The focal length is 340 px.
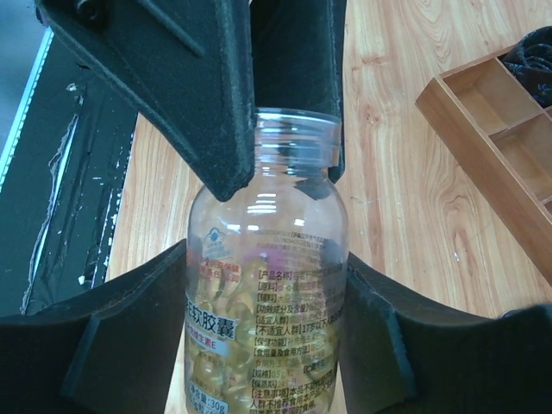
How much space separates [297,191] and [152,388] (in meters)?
0.074

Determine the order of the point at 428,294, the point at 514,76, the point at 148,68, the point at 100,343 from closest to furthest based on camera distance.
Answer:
the point at 100,343, the point at 148,68, the point at 428,294, the point at 514,76

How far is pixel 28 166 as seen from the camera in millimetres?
344

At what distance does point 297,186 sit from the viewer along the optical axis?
0.088 m

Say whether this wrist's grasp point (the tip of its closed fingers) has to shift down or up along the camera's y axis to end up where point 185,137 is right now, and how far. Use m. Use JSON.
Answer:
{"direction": "up", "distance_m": 0.037}

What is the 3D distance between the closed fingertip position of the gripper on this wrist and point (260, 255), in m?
0.065

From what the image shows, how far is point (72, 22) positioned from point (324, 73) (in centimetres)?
7.9

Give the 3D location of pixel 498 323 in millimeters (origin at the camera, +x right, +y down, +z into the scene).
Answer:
(28, 14, 41)

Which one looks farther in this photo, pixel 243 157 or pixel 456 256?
pixel 456 256

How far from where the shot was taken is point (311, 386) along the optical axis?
0.091 m

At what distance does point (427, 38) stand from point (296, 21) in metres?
0.428

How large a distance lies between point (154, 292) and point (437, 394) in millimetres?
79

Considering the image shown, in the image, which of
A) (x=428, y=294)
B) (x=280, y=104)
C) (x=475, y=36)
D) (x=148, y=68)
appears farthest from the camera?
(x=475, y=36)

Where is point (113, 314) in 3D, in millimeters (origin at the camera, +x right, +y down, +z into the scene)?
(-36, 25, 76)

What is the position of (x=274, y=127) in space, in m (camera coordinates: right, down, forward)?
(0.000, -0.020, 0.086)

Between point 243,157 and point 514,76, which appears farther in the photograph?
point 514,76

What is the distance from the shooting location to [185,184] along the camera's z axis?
354 mm

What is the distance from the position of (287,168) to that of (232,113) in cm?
2.0

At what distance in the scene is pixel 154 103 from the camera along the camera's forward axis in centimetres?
9.1

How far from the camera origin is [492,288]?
0.341 metres

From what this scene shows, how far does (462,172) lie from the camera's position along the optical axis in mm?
387

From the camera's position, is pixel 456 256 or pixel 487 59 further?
pixel 487 59

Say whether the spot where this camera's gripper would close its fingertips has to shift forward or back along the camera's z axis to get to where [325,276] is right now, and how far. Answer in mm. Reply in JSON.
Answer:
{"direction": "back", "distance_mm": 58}

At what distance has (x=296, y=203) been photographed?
3.43 inches

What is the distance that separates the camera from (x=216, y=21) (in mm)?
77

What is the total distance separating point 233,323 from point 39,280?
0.306 metres

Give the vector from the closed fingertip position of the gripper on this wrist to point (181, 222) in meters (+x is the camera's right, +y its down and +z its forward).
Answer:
(-0.086, -0.001, 0.190)
